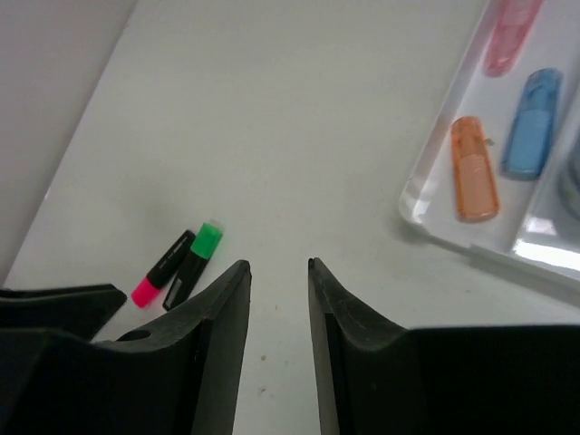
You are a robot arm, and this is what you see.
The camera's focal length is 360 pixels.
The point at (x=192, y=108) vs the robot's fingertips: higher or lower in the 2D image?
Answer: higher
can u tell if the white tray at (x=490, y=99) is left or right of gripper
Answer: right
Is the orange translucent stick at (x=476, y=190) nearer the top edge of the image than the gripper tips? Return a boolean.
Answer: true
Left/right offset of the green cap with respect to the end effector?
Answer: left: 8.7 centimeters
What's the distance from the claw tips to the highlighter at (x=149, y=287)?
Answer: roughly 30.5 centimeters
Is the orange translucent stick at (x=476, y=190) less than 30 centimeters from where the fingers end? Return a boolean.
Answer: true
